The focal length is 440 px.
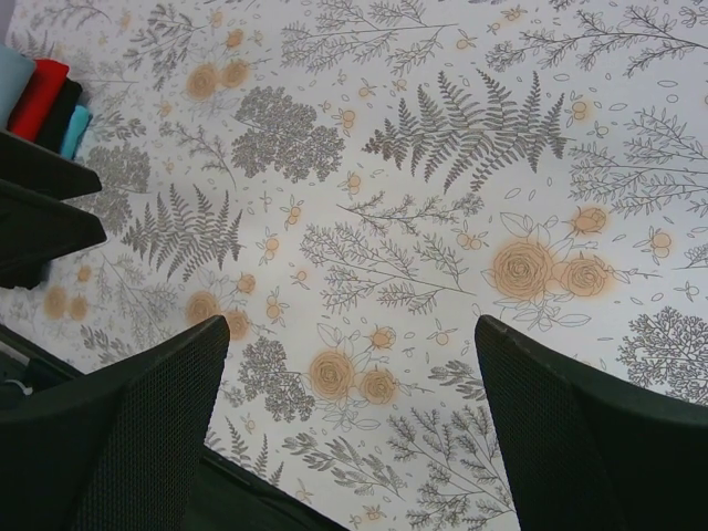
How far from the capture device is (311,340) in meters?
0.37

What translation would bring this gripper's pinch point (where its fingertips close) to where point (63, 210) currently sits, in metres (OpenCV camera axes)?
(-0.121, -0.044, 0.032)

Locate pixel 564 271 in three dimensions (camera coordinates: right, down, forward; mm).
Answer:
(147, 1, 302)

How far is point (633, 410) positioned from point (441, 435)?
0.27 metres

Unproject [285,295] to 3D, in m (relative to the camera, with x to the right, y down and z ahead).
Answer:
(-0.060, 0.022, 0.384)

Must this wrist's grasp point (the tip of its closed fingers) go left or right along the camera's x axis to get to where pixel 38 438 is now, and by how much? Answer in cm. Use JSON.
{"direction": "left", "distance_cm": 4.4}

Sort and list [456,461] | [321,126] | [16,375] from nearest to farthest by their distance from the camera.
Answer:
1. [456,461]
2. [321,126]
3. [16,375]

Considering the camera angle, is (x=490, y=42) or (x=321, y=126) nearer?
(x=490, y=42)

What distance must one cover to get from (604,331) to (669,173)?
11.3cm

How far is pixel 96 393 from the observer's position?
81mm

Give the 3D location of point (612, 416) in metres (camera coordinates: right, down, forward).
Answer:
(0.042, 0.024, 0.071)

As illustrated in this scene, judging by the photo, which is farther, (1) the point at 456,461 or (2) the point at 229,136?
(2) the point at 229,136

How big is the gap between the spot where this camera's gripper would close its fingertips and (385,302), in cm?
20.1

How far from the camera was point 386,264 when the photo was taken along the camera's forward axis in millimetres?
352

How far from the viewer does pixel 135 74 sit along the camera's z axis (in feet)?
1.60

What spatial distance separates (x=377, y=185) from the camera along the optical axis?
362 millimetres

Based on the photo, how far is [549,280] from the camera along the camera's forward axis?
1.003 feet

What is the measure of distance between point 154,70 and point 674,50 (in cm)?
48.2

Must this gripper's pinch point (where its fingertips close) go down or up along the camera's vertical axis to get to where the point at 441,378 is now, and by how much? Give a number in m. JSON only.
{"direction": "down", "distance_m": 0.062}

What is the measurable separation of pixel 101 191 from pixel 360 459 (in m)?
0.40

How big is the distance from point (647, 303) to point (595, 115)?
0.444 feet

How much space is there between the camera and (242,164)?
0.42 metres

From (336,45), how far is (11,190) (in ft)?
1.00

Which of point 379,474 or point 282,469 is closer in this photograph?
point 379,474

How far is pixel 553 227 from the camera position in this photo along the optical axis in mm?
308

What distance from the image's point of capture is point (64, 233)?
0.605ft

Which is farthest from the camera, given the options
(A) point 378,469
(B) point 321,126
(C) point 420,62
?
(B) point 321,126
